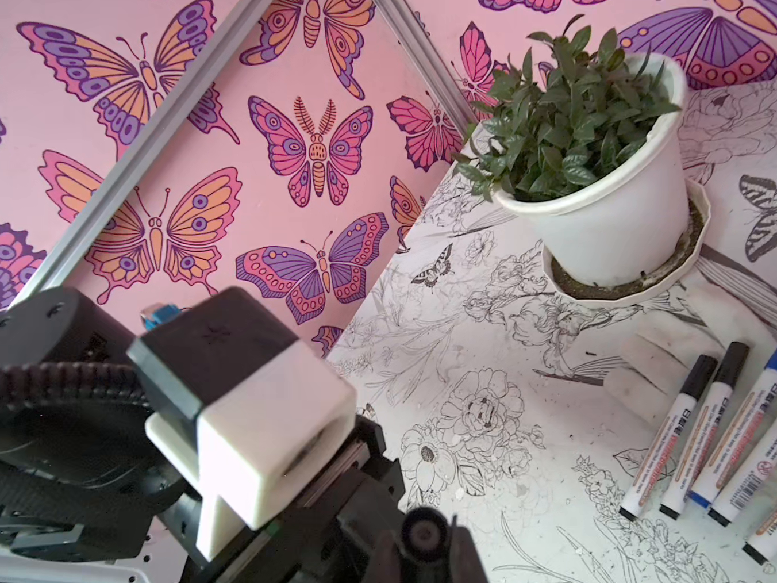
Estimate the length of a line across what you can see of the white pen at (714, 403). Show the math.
True span ≈ 13.6 cm
Edges: (668, 515), (740, 342)
Span in the image = sqrt((740 - 668)^2 + (515 - 342)^2) = 187 px
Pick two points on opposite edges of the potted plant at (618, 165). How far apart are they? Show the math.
True span ≈ 21.8 cm
Edges: (507, 69), (688, 225)
Span in the image = sqrt((688 - 507)^2 + (225 - 69)^2) = 239 px
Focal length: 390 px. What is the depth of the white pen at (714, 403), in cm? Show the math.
Distance = focal length * true span / span in the image = 390 * 13.6 / 187 = 28.4 cm
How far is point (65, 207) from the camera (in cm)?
53.1
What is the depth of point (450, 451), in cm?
44.8
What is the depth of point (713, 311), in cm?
33.0
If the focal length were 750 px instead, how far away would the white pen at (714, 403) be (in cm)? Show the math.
Distance = focal length * true span / span in the image = 750 * 13.6 / 187 = 54.5 cm
